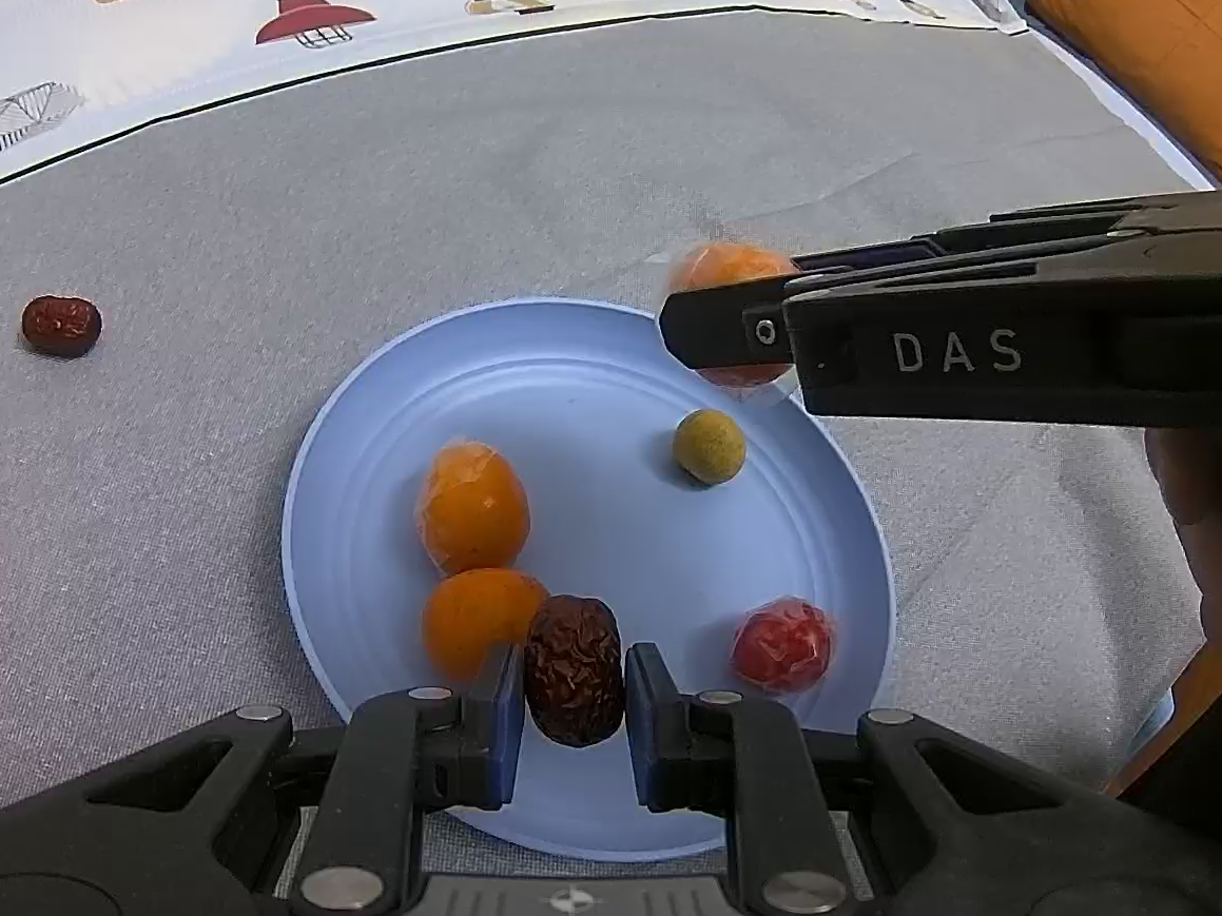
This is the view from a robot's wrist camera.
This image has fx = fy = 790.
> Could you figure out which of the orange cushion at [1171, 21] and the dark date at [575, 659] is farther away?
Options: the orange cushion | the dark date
the orange cushion
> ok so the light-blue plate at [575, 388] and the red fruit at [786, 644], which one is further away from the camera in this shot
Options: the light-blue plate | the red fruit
the light-blue plate
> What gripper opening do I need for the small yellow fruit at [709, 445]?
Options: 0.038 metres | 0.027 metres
0.027 metres
